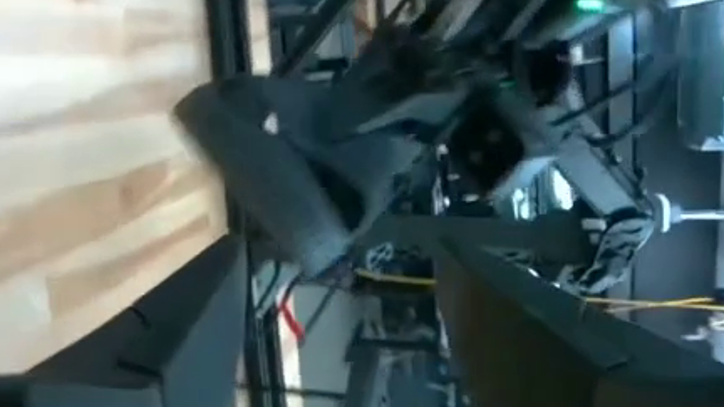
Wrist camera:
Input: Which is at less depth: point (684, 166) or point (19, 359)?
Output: point (19, 359)
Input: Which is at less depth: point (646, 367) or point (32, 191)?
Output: point (646, 367)
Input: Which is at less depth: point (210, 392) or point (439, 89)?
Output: point (210, 392)
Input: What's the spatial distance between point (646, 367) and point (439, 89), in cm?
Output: About 22.2 cm apart.
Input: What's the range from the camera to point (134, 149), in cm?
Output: I'd say 44.6 cm.
